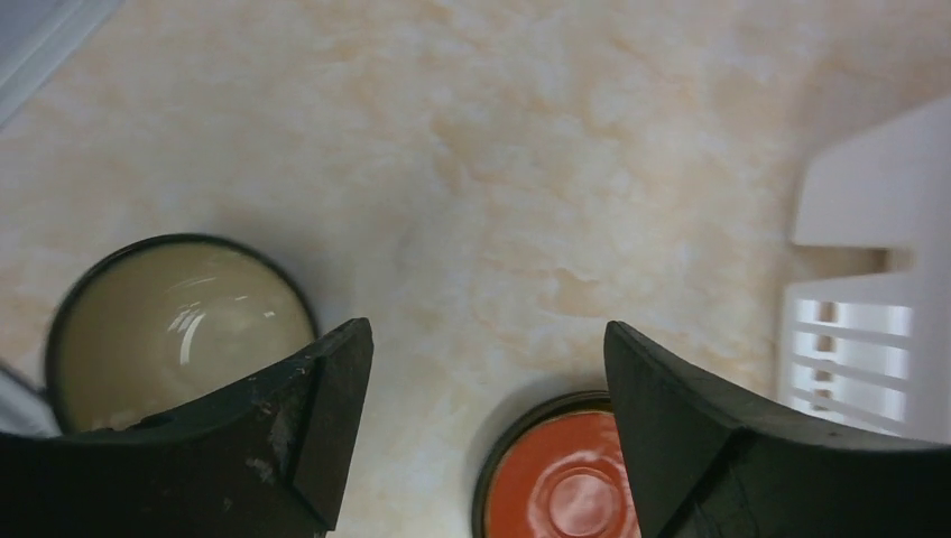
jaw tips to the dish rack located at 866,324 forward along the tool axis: 0.057 m
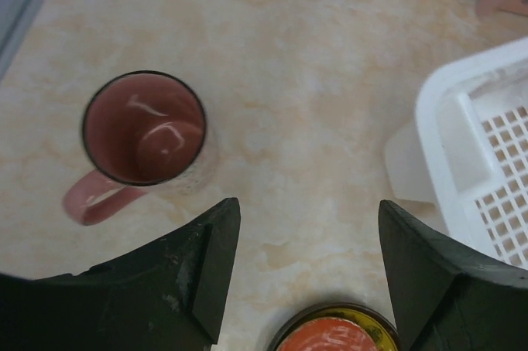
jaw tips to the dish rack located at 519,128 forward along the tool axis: 0.227 m
